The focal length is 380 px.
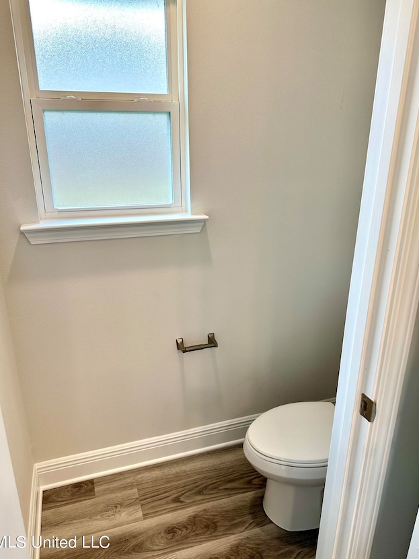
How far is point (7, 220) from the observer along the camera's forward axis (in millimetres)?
1362

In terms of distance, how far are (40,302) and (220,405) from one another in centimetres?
102

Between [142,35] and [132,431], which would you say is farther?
[132,431]

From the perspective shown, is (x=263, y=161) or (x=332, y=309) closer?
(x=263, y=161)

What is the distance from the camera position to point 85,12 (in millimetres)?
1331

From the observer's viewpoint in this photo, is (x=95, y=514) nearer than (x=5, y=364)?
No

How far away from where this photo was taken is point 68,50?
1.35 meters

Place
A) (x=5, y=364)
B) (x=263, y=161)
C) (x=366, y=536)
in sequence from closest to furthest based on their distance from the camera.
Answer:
1. (x=366, y=536)
2. (x=5, y=364)
3. (x=263, y=161)

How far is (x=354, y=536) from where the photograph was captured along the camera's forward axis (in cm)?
91

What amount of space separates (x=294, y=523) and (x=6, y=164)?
177cm

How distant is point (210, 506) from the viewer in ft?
5.42

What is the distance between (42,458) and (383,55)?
191 cm

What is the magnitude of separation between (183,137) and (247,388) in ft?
4.10

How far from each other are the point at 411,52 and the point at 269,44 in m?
1.01

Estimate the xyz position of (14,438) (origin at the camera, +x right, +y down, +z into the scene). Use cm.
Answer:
(-69, 56, 133)

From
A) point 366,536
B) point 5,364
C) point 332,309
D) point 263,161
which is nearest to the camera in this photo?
point 366,536

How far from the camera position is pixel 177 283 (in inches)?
65.0

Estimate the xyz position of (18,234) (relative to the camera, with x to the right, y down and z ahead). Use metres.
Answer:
(-0.70, -0.17, 1.39)

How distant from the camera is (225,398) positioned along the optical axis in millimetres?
1927

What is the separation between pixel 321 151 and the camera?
1.67m

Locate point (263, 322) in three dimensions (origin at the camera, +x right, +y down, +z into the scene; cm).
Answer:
(27, 21, 185)

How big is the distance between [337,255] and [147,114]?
110 cm

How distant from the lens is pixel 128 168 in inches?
60.1
